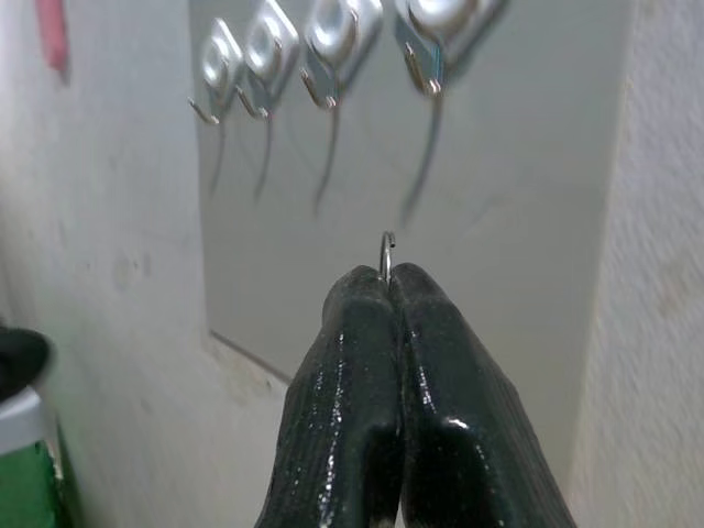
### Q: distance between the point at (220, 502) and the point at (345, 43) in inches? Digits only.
16.5

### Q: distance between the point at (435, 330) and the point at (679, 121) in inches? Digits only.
4.4

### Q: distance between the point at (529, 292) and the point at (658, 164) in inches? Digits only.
2.3

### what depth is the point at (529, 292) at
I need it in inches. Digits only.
6.5

